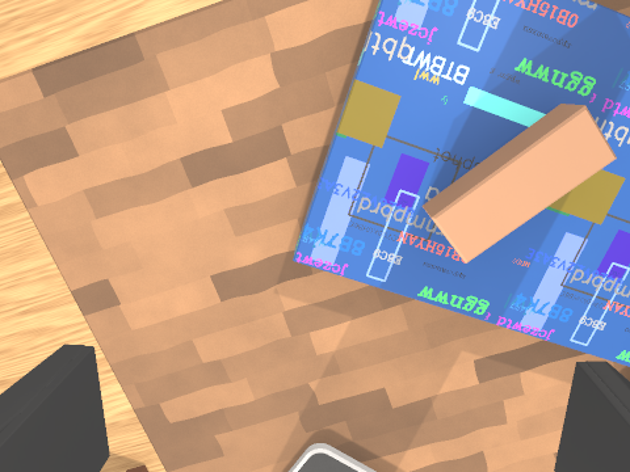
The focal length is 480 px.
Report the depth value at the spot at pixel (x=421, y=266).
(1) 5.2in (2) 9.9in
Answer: 2
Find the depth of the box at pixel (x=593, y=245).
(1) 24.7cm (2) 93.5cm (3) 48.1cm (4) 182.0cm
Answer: 1
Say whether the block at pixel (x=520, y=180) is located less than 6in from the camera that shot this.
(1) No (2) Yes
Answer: 1
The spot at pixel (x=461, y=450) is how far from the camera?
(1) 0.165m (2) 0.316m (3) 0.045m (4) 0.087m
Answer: 2
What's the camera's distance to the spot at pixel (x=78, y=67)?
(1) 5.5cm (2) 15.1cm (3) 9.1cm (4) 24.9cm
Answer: 4
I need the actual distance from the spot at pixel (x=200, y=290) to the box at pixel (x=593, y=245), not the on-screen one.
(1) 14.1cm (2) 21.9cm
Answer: 2
